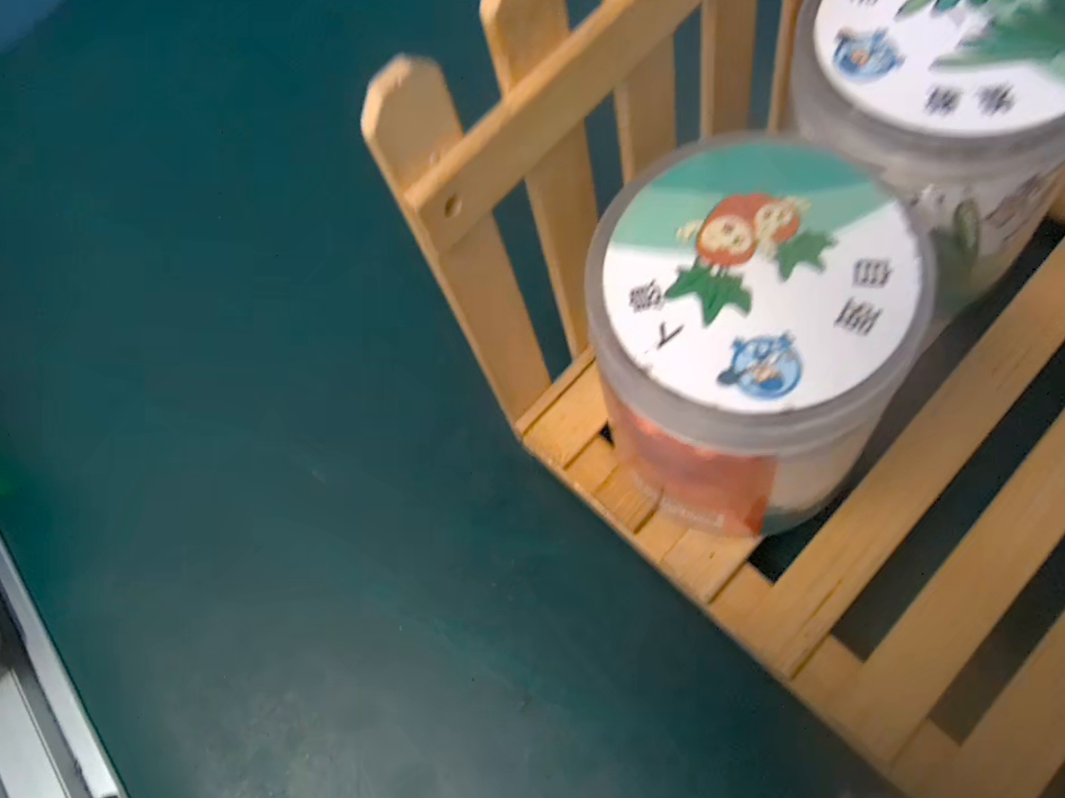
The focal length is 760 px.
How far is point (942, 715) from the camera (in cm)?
23.1
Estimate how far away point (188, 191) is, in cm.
42.2
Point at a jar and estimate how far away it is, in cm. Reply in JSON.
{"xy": [761, 272], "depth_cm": 19.8}
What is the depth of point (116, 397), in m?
0.373
